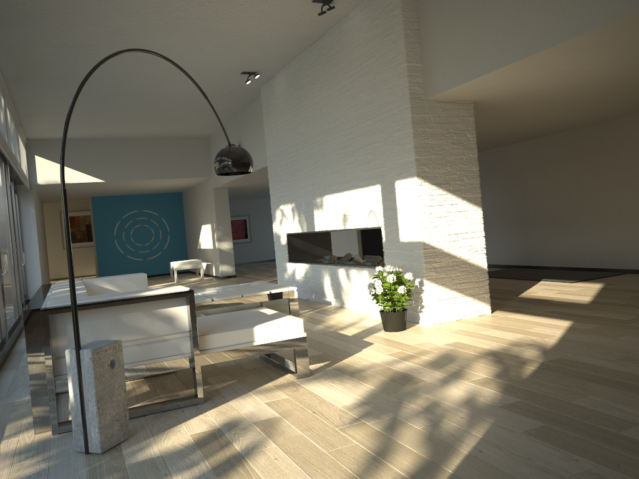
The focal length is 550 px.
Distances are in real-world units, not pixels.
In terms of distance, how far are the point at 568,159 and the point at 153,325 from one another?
257 inches

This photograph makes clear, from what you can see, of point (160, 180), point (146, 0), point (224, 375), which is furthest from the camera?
point (160, 180)

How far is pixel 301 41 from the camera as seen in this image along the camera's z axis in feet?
20.6

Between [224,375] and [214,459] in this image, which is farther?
[224,375]

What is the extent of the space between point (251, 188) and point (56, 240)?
313 inches

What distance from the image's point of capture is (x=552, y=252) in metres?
8.06

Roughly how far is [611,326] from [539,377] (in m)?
1.45

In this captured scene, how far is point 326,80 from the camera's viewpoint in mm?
6167

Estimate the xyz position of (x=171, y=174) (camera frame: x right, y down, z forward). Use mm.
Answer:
(-3075, -1192, 11481)

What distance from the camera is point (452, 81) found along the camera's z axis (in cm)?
447

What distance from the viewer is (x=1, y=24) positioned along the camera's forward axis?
5090mm

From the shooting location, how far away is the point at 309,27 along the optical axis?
5.88 m

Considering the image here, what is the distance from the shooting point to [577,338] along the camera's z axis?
3.85m

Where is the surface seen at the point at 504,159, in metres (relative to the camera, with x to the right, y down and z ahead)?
(2.93, -1.15, 8.77)

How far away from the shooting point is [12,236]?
6.82 metres

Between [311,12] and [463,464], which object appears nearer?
[463,464]

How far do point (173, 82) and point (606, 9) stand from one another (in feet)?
18.5

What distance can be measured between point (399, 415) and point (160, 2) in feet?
13.5

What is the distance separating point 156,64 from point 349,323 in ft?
12.9

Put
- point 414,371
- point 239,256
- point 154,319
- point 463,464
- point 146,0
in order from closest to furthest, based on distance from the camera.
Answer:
1. point 463,464
2. point 154,319
3. point 414,371
4. point 146,0
5. point 239,256

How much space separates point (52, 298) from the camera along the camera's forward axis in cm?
326

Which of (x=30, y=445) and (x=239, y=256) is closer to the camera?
(x=30, y=445)

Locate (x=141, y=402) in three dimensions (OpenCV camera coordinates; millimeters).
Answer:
(-1043, 997, 3238)
